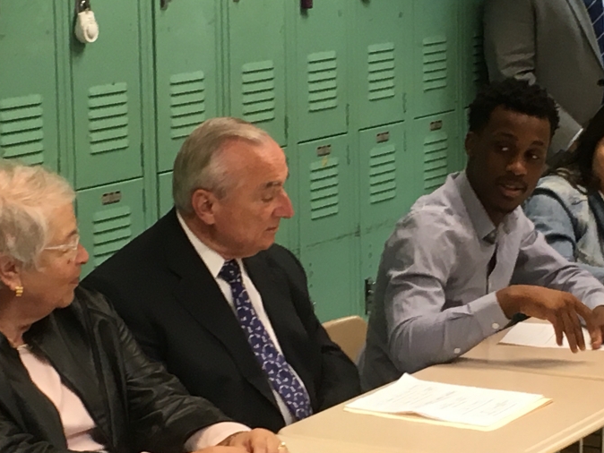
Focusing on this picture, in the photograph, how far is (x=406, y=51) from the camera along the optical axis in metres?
5.41

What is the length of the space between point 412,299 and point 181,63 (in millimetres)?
1618

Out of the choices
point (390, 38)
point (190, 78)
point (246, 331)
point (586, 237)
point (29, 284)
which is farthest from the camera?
point (390, 38)

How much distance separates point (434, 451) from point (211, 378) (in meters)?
0.57

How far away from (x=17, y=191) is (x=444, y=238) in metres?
1.09

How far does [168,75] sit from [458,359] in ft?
5.59

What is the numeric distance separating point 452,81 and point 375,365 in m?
2.67

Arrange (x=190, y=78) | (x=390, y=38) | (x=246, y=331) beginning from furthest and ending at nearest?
(x=390, y=38)
(x=190, y=78)
(x=246, y=331)

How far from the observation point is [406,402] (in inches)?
105

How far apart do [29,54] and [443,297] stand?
145cm

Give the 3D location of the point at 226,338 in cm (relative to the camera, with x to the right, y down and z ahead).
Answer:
(-15, 22, 280)

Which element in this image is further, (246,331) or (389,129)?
(389,129)

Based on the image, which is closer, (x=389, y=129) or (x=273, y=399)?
(x=273, y=399)

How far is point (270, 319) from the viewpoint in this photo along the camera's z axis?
294 cm

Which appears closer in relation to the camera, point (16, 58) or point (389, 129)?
point (16, 58)

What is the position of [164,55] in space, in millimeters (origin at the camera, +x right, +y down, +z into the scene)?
(-419, -523, 4338)

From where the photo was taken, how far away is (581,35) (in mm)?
5339

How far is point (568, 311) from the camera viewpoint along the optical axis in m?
2.90

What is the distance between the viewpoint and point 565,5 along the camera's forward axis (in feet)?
17.5

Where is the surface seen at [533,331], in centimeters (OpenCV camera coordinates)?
(54, 24, 324)

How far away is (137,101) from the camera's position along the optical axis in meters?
4.27

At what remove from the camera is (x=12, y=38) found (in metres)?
3.83

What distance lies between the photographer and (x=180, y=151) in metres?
2.92
